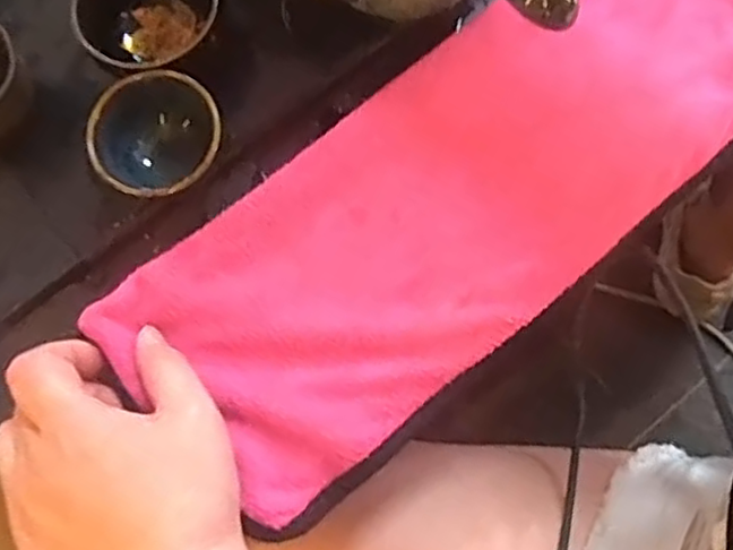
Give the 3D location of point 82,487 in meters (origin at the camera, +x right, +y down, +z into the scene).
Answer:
(-0.112, 0.084, 0.315)

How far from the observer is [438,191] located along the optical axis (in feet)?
1.22

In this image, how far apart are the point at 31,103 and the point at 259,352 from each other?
191mm

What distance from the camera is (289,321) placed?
1.196ft

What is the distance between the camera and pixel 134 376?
35.8 cm

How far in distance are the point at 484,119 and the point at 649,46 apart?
0.10 meters

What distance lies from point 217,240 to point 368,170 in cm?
8.2

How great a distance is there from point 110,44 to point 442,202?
19.9 cm

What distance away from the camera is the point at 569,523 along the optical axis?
16.37 inches

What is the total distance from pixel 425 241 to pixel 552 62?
11.4 centimetres

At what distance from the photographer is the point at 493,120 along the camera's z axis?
1.216 ft

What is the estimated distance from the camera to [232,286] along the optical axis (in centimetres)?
36.9

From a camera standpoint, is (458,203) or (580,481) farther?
(580,481)

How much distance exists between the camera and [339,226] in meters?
0.38

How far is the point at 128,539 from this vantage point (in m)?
0.31

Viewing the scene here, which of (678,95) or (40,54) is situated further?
(40,54)

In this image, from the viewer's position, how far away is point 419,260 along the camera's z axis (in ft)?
1.21

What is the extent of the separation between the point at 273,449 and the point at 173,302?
8.5 centimetres

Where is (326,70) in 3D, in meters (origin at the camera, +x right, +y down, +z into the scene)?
(-0.026, -0.132, 0.481)

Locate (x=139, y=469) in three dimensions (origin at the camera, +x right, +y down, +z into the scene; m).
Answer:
(-0.091, 0.078, 0.318)
